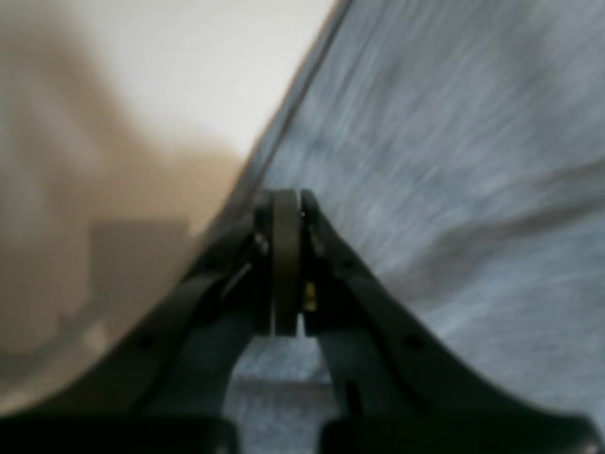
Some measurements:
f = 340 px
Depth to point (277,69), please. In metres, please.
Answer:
roughly 0.158 metres
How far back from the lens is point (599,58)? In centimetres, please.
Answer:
roughly 15.4 centimetres
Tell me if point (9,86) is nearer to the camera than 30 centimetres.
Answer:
yes
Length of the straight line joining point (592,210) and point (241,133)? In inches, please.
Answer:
roughly 6.2 inches
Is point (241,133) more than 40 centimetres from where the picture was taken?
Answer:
no
